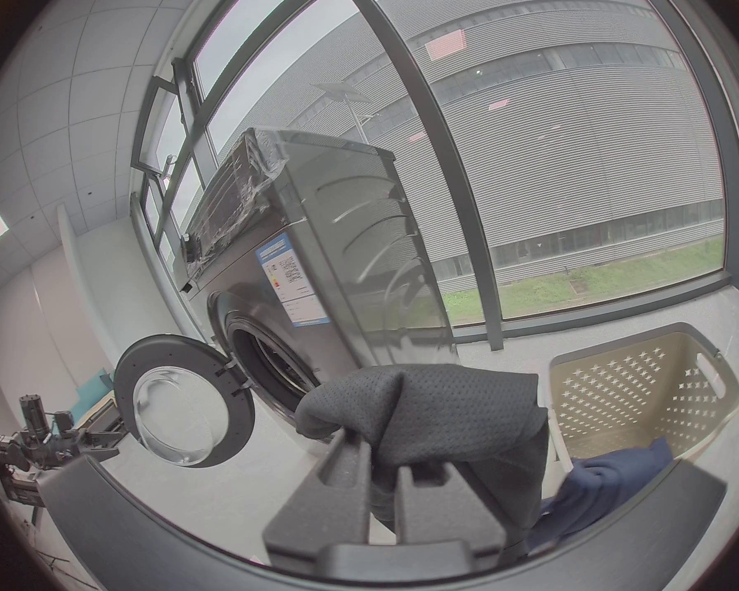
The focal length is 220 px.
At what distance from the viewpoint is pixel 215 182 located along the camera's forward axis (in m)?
0.231

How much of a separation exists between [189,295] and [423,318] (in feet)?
2.046

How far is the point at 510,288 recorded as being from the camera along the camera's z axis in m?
0.866

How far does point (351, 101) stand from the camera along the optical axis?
0.748 meters

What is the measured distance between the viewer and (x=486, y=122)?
605 mm

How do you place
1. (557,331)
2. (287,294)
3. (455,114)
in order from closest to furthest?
(287,294)
(455,114)
(557,331)

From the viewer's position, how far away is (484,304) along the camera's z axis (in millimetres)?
791

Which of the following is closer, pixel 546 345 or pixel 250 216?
pixel 250 216

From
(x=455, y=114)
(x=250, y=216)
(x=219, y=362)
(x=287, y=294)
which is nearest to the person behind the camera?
(x=250, y=216)

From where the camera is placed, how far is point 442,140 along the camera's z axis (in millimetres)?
592

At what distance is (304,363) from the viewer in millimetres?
341

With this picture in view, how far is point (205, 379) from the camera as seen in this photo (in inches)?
19.64

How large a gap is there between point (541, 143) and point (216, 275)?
107.7cm

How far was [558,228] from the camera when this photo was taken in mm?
662

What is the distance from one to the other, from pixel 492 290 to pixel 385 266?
60.6 centimetres

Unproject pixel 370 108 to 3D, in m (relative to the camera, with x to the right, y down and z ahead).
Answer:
(-0.001, -0.798, 0.733)

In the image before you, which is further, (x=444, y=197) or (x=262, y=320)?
(x=444, y=197)

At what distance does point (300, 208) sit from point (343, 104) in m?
0.945

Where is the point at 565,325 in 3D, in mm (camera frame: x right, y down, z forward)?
(848, 136, 717)

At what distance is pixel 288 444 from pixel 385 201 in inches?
40.40

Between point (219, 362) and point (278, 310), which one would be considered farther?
point (219, 362)

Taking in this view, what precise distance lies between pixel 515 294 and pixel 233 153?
3.529ft

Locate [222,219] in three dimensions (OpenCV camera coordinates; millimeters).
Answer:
(-194, -99, 241)
